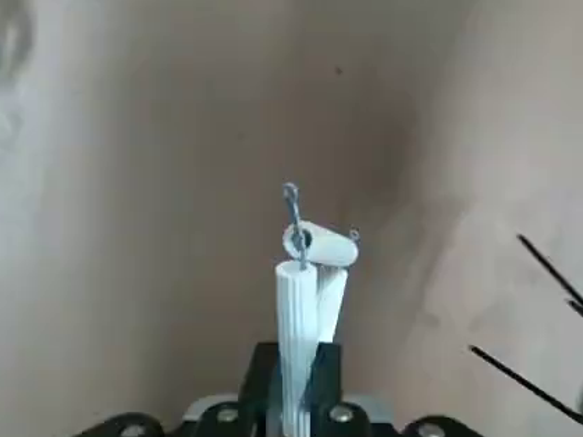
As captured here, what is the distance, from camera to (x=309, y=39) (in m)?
0.38

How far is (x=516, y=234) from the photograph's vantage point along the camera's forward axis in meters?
0.49

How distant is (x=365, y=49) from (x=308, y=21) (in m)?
0.05

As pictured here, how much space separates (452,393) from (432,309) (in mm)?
109

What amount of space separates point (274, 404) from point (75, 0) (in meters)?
0.30

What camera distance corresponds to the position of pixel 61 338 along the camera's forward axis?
41.6 cm

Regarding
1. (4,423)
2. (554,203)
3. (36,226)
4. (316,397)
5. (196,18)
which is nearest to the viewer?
(316,397)

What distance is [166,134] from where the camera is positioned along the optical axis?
0.38 meters

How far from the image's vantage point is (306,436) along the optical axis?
156 mm

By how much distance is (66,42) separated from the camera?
0.35 metres

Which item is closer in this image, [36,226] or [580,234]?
[36,226]

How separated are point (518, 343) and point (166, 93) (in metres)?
0.42

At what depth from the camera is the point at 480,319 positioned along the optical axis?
519 mm

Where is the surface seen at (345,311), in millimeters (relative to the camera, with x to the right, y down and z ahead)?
(48, 81, 474)

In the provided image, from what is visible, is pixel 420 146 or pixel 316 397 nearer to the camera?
pixel 316 397

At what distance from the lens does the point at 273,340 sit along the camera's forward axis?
0.47 meters

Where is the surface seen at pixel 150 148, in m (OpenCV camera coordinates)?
(-0.097, -0.049, 0.382)

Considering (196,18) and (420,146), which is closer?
(196,18)

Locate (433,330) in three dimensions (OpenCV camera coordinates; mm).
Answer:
(135, 106, 507)

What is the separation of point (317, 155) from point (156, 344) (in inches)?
7.73

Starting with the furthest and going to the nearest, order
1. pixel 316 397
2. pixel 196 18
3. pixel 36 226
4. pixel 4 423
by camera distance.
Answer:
pixel 4 423 > pixel 36 226 > pixel 196 18 > pixel 316 397

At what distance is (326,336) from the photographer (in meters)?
0.15

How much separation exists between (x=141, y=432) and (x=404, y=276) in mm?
391
